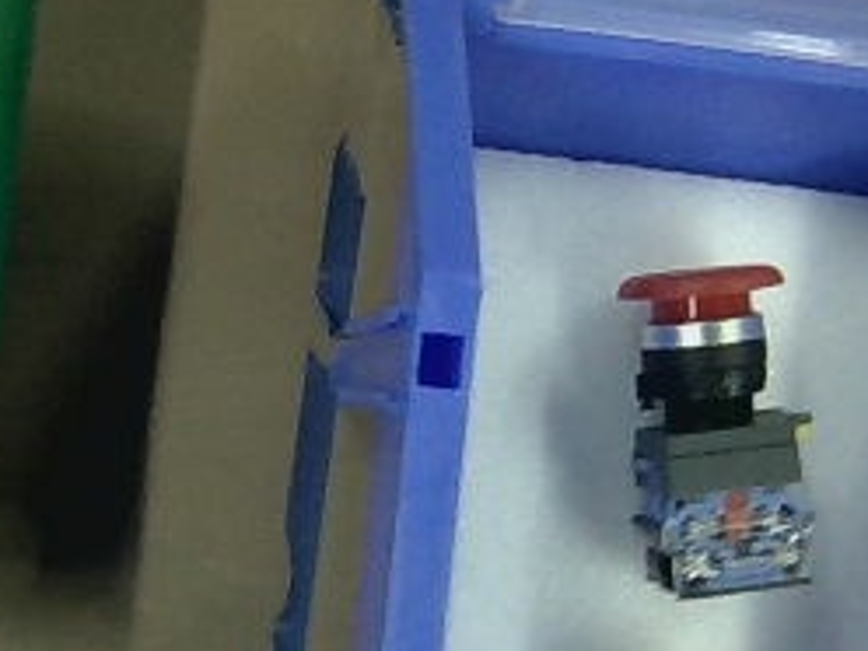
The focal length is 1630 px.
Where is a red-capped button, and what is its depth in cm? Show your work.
Location: (691, 292)
Edges: (632, 300), (761, 289)
Size in pixels = √((761 − 632)² + (300 − 289)²) = 129 px
Actual size ≈ 3.0 cm
Depth = focal length × actual size ÷ size in pixels = 1630 × 3.0 ÷ 129 = 37.9 cm
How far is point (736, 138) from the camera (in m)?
0.400
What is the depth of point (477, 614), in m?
0.413
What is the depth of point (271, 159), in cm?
43.8
